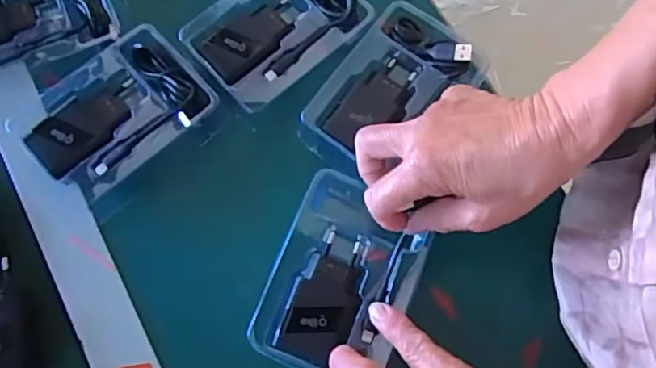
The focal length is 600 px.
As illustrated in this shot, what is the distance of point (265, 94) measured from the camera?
426 mm

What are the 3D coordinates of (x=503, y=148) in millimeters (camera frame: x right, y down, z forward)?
(92, -18, 309)

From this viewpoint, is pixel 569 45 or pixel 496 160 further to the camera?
pixel 569 45

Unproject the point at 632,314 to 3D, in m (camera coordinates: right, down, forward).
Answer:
(0.167, 0.071, 0.323)

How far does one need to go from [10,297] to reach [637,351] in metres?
0.376

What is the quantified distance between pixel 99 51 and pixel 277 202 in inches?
6.54

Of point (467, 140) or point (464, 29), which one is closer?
point (467, 140)

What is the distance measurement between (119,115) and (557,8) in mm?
1135

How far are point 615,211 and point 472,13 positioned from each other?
1.039 m

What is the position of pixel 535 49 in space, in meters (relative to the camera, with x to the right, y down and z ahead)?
(0.453, -0.294, 1.279)

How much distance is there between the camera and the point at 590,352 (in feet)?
1.058

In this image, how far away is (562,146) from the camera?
30.4 centimetres

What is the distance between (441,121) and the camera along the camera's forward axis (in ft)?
1.092

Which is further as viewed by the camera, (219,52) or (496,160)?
(219,52)

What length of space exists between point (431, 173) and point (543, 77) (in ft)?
3.446

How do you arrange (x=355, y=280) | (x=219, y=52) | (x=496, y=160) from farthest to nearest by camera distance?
(x=219, y=52) > (x=355, y=280) > (x=496, y=160)

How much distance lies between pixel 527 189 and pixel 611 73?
7.2cm

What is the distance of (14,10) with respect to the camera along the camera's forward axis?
43.7 centimetres

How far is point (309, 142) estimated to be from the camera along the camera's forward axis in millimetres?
435

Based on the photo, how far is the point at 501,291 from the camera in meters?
0.443

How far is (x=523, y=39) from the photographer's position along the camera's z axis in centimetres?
128.5

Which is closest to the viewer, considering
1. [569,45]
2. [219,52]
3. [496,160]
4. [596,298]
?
[496,160]

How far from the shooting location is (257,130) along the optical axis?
0.442 metres
